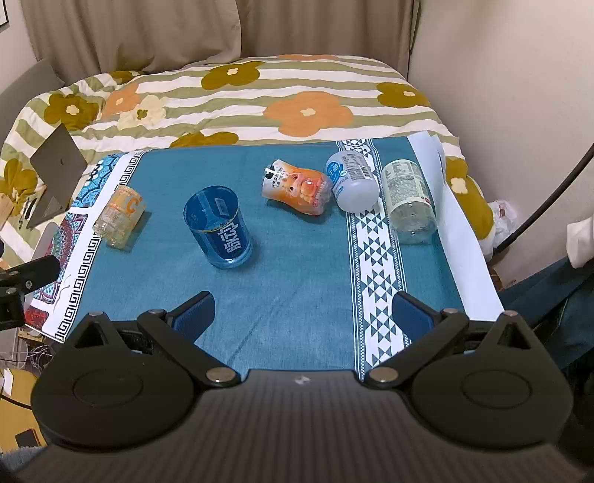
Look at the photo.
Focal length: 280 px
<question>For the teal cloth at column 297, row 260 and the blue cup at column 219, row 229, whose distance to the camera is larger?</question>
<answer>the teal cloth</answer>
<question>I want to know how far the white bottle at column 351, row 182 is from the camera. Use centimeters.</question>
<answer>The camera is 35.5 centimeters from the white bottle at column 351, row 182.</answer>
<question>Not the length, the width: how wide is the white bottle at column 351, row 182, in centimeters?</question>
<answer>Somewhere near 6.0 centimeters.</answer>
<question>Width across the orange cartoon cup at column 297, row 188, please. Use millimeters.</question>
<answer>About 54 millimeters.</answer>
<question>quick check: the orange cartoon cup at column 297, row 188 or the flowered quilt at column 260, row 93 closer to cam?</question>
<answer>the orange cartoon cup</answer>
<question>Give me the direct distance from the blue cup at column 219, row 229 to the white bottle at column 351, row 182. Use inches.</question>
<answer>Close to 7.0 inches.</answer>
